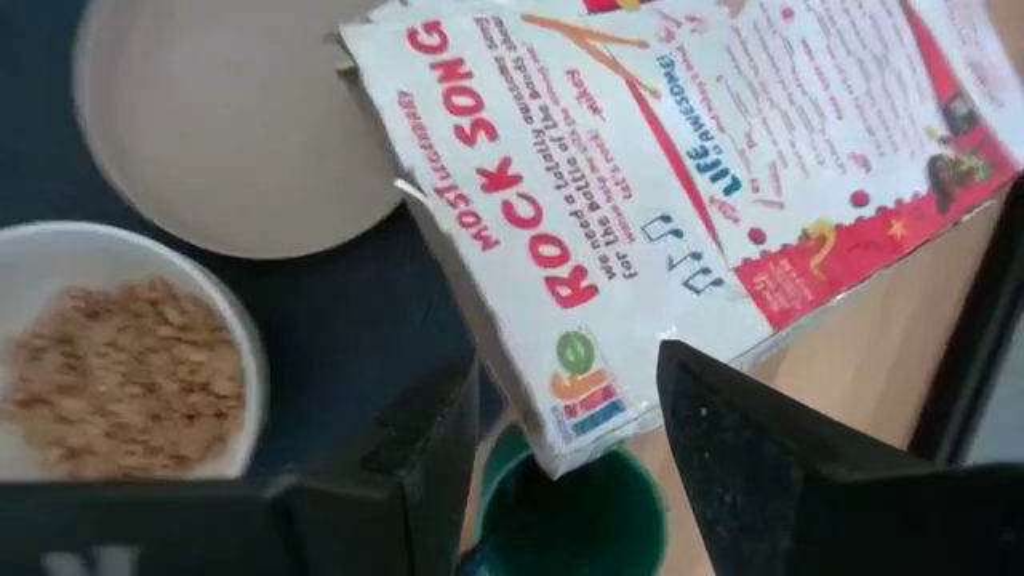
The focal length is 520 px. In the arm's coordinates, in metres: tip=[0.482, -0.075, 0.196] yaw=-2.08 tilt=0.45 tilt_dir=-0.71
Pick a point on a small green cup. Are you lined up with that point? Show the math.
Small green cup: at (578, 525)
Where the gripper would land: (521, 357)
Offset right in the picture ≈ 0.038 m
Offset up in the picture ≈ -0.088 m
Picture right, in the arm's axes = (cos(yaw), sin(yaw)) = (cos(-2.08), sin(-2.08)) = (-0.487, -0.873)
Picture up, in the arm's axes = (-sin(yaw), cos(yaw)) = (0.873, -0.487)
Move = offset right * picture right + offset up * picture up = 0.038 * (-0.487, -0.873) + (-0.088) * (0.873, -0.487) = (-0.095, 0.010) m
Goal = tip + move = (0.482, -0.075) + (-0.095, 0.010) = (0.387, -0.065) m
Distance to move = sqrt((-0.095)^2 + 0.010^2) = 0.096 m
Lined up (within 0.02 m)? 0.096 >= 0.02, so no
